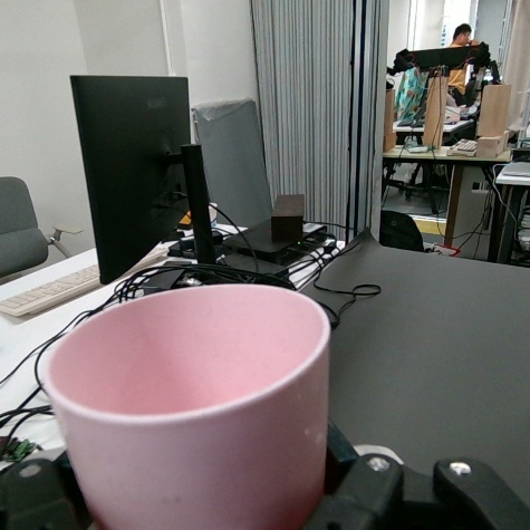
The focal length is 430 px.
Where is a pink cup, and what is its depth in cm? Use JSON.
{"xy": [188, 393], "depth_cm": 13.6}
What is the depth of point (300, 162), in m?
2.48
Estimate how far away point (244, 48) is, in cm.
234.7
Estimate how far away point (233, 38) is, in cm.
225.4
